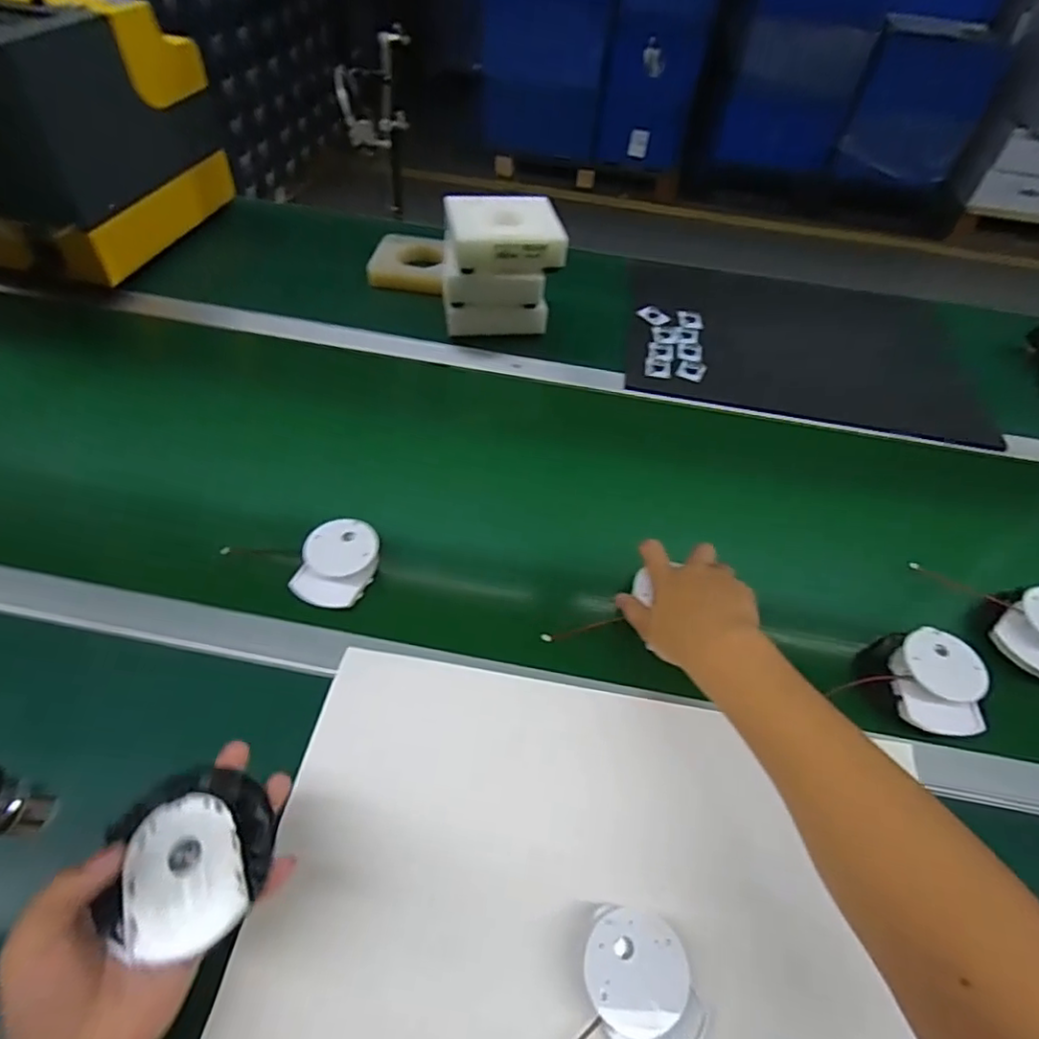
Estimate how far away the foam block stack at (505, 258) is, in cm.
80.7
